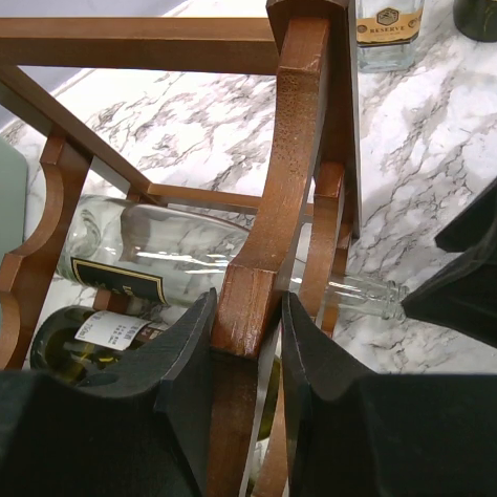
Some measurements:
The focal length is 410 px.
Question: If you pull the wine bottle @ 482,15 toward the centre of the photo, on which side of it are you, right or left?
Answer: Left

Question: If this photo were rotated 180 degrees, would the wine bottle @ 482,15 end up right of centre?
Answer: No

